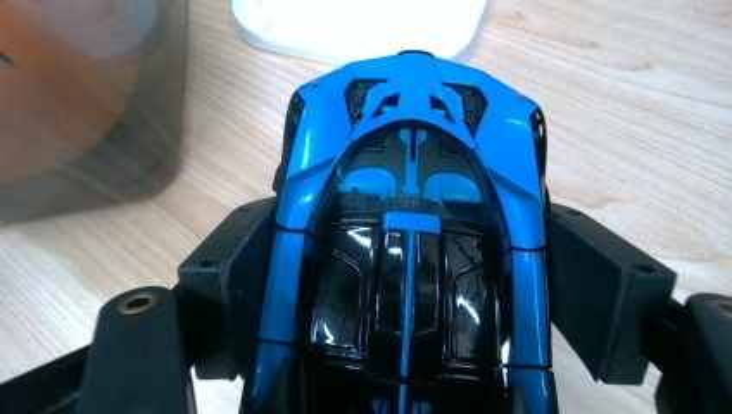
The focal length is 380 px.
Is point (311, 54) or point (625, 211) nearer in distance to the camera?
point (625, 211)

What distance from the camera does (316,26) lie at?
9.99 inches

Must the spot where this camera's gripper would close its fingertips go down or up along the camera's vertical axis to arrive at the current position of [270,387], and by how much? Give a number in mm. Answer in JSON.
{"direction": "down", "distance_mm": 26}

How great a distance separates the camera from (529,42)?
0.780 ft

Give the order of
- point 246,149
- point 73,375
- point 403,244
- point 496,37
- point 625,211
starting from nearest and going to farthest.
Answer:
point 73,375, point 403,244, point 625,211, point 246,149, point 496,37

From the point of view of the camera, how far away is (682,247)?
18.0 centimetres

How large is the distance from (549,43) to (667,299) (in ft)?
0.727

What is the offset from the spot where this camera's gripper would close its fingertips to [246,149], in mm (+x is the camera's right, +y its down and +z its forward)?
(-78, -40, 107)

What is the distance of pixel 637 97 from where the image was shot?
0.216m

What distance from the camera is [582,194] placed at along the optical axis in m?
0.194

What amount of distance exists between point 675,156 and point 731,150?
0.028 metres

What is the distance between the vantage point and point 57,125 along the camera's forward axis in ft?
0.535

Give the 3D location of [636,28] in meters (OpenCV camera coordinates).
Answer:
(0.172, -0.113, 0.237)

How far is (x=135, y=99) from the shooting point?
0.204 meters

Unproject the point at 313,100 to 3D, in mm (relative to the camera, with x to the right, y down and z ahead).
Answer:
(-12, -24, 86)

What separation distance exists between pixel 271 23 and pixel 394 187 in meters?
0.218

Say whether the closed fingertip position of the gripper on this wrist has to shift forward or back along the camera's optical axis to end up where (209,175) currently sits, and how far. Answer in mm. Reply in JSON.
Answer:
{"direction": "forward", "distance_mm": 101}

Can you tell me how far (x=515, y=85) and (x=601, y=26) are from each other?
77mm

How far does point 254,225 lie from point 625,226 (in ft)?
0.619

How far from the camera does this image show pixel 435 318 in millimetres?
72

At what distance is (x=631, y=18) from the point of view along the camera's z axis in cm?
24.1

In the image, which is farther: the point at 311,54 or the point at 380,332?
the point at 311,54

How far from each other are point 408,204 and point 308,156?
0.079 feet

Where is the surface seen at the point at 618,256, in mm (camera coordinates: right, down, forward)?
(44, 9, 65)

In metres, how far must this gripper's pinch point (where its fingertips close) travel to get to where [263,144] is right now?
0.134

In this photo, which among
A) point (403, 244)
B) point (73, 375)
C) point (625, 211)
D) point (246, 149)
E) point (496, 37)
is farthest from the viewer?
point (496, 37)

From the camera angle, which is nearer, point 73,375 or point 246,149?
point 73,375
